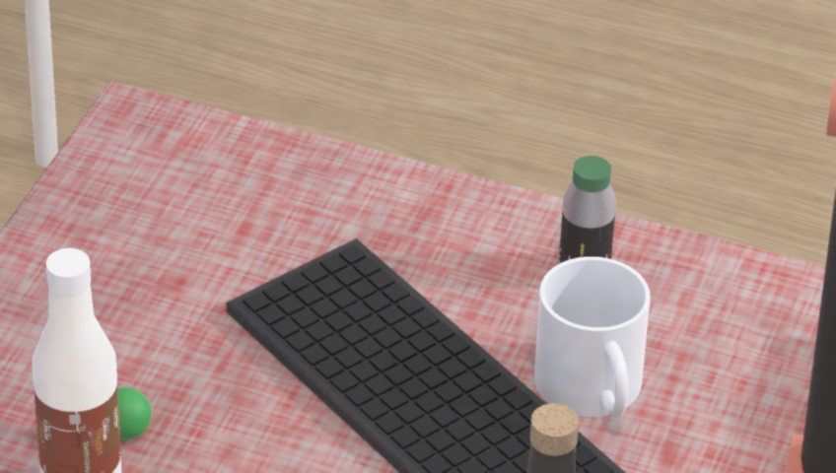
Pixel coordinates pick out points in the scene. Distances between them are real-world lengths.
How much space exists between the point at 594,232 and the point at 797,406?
0.695 feet

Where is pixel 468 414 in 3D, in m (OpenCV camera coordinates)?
(0.039, 0.136, 2.470)

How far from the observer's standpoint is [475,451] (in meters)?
2.436

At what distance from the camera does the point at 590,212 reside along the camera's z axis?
100.41 inches

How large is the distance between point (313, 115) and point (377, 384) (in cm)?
153.8

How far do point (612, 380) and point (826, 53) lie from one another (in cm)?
172.7

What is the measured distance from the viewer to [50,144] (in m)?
3.893

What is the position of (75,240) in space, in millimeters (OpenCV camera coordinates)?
(-278, 4, 2631)

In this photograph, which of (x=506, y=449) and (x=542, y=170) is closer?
(x=506, y=449)

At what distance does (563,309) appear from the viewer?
2.519m

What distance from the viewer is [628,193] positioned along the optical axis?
390.4 centimetres

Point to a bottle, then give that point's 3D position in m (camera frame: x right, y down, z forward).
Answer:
[588, 211], at (0.134, -0.020, 2.550)

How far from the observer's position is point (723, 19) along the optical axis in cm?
417.1

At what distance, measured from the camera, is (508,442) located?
2444 millimetres

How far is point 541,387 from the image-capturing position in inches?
98.51

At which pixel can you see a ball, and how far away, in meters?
(132, 413), 2.434 meters

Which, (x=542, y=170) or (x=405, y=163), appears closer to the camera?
(x=405, y=163)

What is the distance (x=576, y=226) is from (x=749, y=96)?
1528mm

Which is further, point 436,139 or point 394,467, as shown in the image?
point 436,139
